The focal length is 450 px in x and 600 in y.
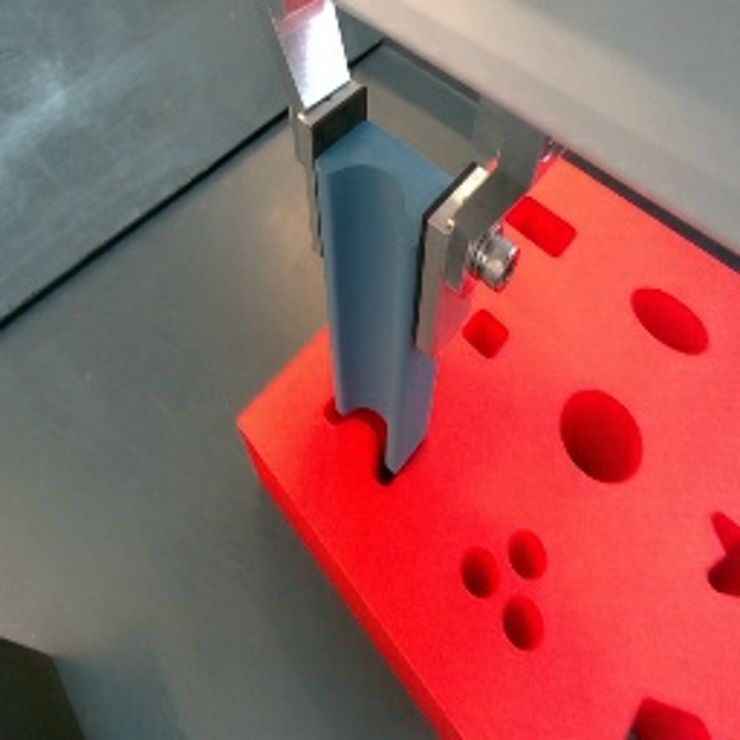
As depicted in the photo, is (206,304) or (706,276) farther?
(206,304)

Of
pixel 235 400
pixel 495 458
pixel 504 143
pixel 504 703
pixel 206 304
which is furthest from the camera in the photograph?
pixel 206 304

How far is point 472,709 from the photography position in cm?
15.5

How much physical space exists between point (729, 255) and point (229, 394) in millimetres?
333

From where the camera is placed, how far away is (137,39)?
0.333 metres

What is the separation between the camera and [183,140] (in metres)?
0.347

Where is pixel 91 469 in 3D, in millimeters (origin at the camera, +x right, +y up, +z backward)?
(-152, -42, -252)

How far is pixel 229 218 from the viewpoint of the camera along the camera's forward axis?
33.5 cm

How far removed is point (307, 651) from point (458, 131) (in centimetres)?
31.5

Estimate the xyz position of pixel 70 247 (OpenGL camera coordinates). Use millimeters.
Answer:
(-204, 65, -313)

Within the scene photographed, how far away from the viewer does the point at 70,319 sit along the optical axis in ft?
0.982

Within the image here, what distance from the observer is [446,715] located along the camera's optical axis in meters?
0.156

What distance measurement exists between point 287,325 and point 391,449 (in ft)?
0.443

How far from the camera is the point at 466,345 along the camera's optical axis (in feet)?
0.722

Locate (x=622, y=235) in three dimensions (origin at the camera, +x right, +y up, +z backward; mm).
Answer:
(145, 56, -248)

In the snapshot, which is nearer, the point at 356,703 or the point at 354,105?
the point at 354,105

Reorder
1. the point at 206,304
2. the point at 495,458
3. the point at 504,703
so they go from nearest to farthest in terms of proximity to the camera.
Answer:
1. the point at 504,703
2. the point at 495,458
3. the point at 206,304

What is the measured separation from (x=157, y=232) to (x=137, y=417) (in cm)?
12.0

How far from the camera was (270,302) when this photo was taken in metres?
0.300

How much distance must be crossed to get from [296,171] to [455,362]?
0.673 feet

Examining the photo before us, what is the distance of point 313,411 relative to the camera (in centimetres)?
20.7

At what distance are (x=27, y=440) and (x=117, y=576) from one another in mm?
92

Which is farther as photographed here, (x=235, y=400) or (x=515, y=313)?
(x=235, y=400)
